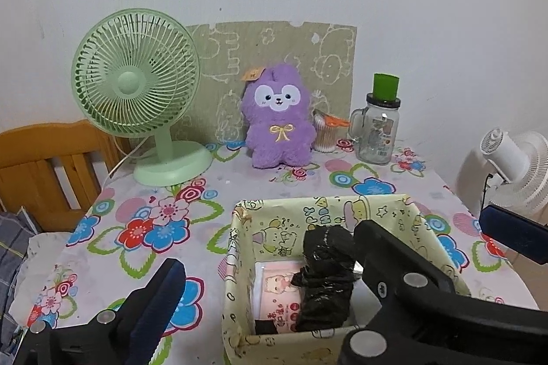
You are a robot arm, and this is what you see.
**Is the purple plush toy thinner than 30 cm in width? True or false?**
True.

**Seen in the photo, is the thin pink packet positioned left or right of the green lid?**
Left.

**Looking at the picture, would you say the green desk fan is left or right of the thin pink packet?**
Left.

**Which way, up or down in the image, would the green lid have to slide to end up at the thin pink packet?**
Down.

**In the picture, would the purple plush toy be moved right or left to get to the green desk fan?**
Left.

